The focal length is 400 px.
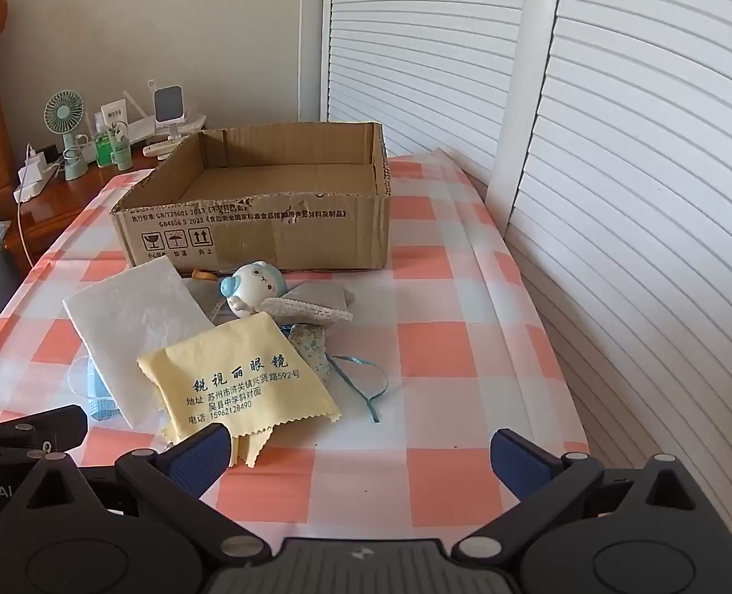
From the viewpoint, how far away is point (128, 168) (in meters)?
0.727

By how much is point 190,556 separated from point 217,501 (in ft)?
0.601

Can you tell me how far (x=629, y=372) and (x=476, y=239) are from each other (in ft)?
0.733

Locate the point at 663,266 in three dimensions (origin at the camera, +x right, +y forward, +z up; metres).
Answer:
(0.277, 0.303, 0.036)

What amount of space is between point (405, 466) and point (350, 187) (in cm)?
35.4

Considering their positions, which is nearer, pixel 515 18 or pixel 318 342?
pixel 318 342

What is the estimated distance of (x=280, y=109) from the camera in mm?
1072

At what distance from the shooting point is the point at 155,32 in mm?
769

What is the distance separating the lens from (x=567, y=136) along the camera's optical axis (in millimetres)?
371

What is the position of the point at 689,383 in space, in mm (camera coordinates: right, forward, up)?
(311, 288, -73)

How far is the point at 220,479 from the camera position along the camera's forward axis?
21.2cm

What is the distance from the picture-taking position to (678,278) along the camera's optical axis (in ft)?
0.947

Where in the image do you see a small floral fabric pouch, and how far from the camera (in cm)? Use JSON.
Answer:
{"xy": [314, 349], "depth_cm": 27.6}

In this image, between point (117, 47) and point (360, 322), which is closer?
point (360, 322)

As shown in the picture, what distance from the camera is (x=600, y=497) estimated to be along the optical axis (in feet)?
0.236

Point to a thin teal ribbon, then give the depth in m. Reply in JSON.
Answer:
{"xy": [367, 382], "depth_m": 0.275}

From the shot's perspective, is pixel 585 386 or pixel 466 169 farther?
pixel 466 169

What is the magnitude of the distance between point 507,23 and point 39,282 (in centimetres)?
65.8

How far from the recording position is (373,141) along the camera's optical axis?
0.528 m
